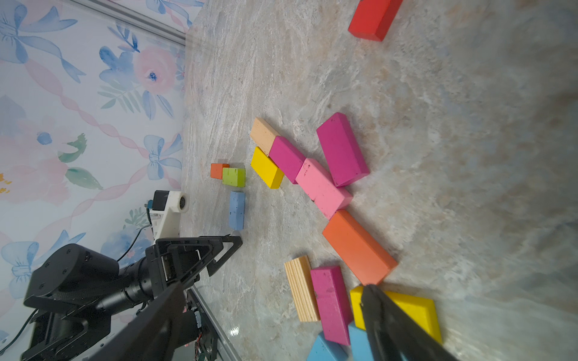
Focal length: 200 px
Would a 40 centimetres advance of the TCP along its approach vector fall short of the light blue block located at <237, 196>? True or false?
false
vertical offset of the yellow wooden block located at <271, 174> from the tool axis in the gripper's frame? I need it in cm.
2.8 down
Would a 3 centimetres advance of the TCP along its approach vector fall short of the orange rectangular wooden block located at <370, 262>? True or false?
true
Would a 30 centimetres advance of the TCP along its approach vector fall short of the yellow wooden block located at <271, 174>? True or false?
false
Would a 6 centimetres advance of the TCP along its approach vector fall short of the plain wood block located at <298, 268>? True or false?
true
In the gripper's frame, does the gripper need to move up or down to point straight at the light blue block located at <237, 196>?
down
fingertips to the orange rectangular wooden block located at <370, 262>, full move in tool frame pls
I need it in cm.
7.5 to the right, 4.1 down, 5.7 forward
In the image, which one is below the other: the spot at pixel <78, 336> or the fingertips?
the spot at pixel <78, 336>
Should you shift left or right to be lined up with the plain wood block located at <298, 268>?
right
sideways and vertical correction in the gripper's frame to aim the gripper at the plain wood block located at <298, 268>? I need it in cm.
2.3 to the right, 9.8 down
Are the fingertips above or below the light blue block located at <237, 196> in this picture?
below
